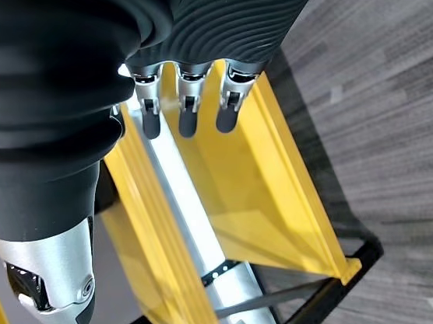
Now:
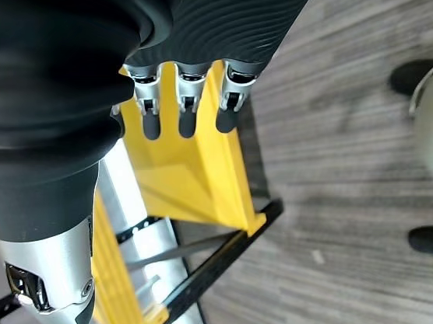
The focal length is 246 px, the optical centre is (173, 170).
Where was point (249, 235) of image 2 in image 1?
[344, 284]
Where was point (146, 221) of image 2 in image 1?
[225, 266]
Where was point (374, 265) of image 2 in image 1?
out of view
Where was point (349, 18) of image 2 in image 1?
[415, 55]
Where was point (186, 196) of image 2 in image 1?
[266, 241]
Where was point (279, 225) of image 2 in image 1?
[380, 269]
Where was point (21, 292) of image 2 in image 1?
on the gripper
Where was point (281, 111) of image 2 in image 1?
[358, 148]
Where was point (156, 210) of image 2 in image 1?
[234, 255]
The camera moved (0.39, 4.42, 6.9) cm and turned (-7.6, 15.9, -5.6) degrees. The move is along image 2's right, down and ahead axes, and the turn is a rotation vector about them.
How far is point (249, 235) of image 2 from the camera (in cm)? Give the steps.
Same point in image 1: (344, 284)
Lens distortion: small
With the camera's turn undone = (344, 284) rotated by (7.6, -15.9, 5.6) degrees = (244, 245)
Disparity in y = 245 - 235 = 10 px
Pixels from centre = 245 - 170 = 75 px
Depth = (focal length * move down - pixels from centre * move ahead) / disparity = (246 * 4.42 - 75 * 6.9) / 10 = (1087.32 - 517.5) / 10 = 569.82 / 10 = 57.0 cm
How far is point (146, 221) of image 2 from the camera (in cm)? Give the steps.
Same point in image 1: (225, 266)
Lens distortion: small
With the camera's turn undone = (225, 266) rotated by (7.6, -15.9, 5.6) degrees = (148, 230)
Disparity in y = 230 - 221 = 9 px, too small to triangulate
Estimated depth ≈ 90.7 cm
